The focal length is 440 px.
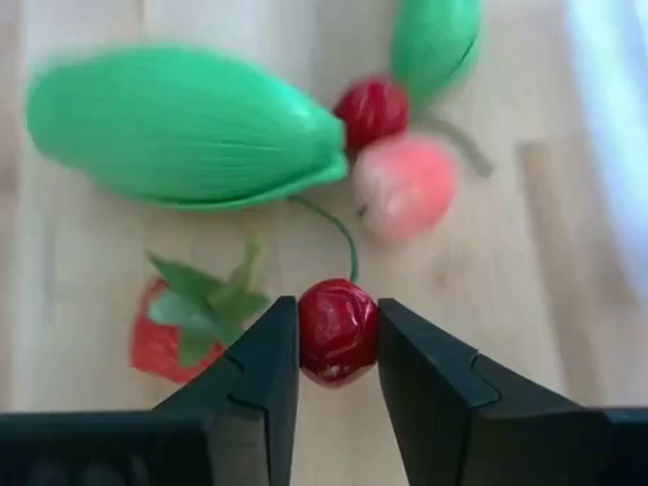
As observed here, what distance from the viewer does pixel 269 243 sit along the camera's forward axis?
0.147 meters

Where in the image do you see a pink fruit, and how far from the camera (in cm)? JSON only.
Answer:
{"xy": [405, 188], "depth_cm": 12.7}

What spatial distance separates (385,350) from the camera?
0.312ft

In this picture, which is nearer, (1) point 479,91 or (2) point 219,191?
(2) point 219,191

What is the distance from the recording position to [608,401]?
0.466ft

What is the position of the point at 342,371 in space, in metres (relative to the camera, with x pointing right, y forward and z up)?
(0.004, 0.094, -0.028)

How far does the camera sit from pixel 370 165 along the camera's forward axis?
0.131 metres

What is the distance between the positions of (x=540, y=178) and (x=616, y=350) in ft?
0.202

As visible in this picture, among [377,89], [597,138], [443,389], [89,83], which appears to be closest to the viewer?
[443,389]

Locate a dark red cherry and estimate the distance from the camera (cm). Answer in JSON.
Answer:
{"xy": [338, 331], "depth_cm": 9.4}

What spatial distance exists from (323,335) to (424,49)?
9.9 cm

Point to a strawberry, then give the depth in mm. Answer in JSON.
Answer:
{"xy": [173, 331], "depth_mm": 120}

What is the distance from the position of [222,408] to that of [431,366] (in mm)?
35

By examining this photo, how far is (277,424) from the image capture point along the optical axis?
66 mm

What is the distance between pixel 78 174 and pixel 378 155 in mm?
103

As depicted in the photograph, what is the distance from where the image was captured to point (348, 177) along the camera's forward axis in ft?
0.501

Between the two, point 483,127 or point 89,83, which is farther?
point 483,127

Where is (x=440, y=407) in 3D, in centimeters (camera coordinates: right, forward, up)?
(1.8, 6.9, -2.6)

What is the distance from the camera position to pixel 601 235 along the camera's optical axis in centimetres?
15.3

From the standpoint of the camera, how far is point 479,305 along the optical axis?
0.480 ft
